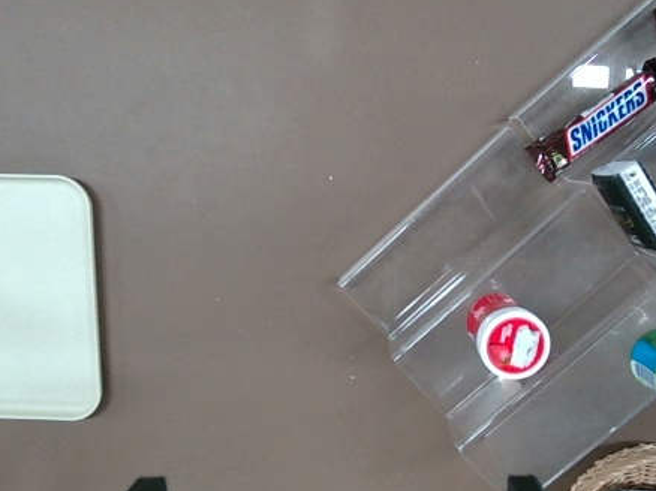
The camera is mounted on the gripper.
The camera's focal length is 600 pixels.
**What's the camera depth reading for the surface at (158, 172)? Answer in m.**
0.622 m.

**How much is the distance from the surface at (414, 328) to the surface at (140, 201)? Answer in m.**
0.307 m.

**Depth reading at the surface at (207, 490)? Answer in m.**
0.657 m.

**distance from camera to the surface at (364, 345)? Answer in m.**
0.616 m.

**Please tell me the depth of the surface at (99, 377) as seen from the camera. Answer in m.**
0.650 m.

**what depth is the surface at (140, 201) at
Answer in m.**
0.627 m.

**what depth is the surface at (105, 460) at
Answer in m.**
0.669 m.

